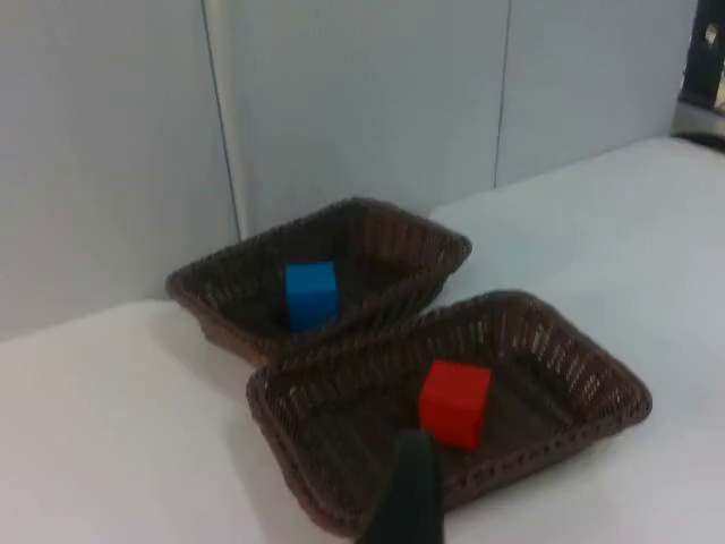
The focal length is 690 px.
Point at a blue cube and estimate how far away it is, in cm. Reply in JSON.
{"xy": [310, 283], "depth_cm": 68.6}
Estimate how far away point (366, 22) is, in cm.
78.9
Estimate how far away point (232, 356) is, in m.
0.703
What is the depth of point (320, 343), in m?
0.616
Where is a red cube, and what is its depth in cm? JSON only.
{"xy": [454, 396], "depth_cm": 55.6}
